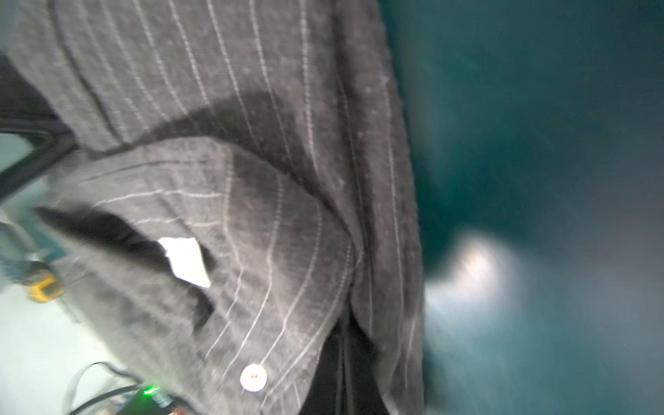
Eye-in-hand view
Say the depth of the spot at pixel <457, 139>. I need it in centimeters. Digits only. 6.7
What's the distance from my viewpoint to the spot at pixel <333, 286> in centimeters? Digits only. 7.8
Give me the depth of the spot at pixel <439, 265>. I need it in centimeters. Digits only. 8.5
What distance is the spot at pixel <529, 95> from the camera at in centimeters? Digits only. 5.6
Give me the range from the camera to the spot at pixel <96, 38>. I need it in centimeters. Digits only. 8.6
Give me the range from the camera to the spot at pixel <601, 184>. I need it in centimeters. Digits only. 5.7
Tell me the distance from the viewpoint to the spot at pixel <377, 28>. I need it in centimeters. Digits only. 6.2
